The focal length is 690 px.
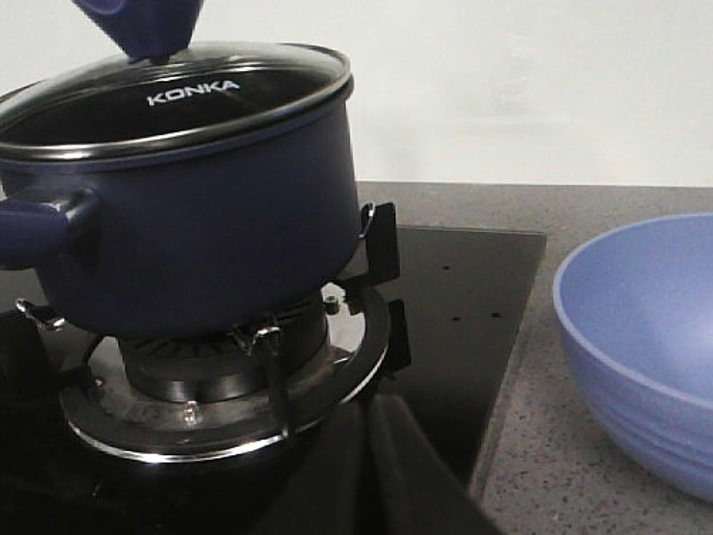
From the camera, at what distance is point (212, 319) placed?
29.2 centimetres

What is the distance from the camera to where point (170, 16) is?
0.30m

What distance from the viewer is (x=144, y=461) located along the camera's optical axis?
32.2 centimetres

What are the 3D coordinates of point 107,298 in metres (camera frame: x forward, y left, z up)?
(0.287, 0.101, -0.012)

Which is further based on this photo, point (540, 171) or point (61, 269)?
point (540, 171)

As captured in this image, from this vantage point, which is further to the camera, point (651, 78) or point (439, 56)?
point (439, 56)

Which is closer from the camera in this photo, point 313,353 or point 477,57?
point 313,353

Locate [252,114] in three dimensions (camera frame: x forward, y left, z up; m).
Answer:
(0.267, 0.040, 0.059)

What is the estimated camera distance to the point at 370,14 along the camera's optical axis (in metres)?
0.56

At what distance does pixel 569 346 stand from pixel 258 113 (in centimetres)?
14.8

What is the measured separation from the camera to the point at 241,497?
0.29 metres

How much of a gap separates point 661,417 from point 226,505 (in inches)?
6.83

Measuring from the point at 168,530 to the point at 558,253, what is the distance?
0.30 meters

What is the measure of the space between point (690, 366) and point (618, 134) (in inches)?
10.50

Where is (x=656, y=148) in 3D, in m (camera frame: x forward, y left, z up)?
(0.536, -0.232, 0.092)

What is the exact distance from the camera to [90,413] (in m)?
0.35

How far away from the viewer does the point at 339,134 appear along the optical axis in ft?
1.02

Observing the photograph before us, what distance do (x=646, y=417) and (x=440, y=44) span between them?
0.40 m

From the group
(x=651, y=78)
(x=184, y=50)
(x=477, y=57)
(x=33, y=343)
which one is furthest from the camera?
(x=477, y=57)

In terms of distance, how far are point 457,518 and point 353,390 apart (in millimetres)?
265

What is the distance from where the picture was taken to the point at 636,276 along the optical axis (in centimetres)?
32.8

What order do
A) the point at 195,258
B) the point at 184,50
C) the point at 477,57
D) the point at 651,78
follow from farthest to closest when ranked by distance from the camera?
the point at 477,57, the point at 651,78, the point at 184,50, the point at 195,258

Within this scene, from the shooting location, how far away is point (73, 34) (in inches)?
26.50
